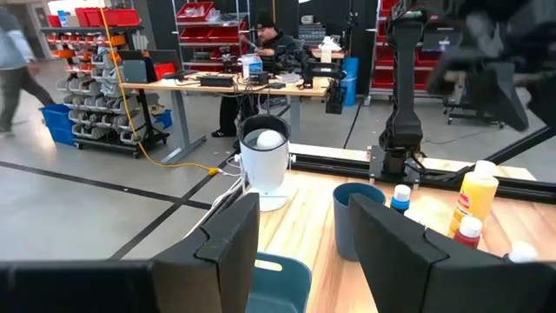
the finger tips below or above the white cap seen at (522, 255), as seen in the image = Above
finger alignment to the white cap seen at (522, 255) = Right: 12.5 in and down: 7.7 in
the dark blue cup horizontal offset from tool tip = Right: 4.4 in
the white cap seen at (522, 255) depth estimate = 14.8 in
